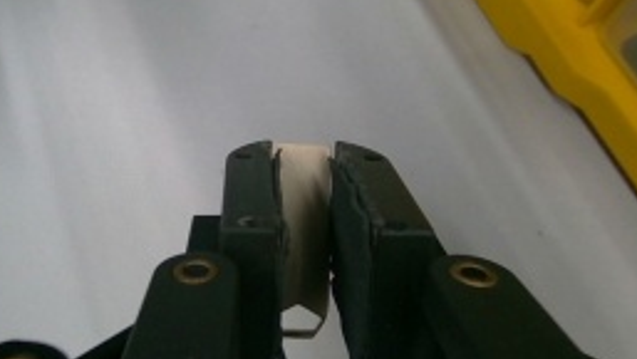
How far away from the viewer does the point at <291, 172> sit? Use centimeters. 9.3 cm
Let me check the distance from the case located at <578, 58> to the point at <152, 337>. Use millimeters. 168 mm
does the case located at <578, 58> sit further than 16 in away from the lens Nope
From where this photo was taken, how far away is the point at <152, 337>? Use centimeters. 5.4 cm
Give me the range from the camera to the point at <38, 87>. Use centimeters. 19.1 cm
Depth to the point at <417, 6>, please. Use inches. 8.3 in
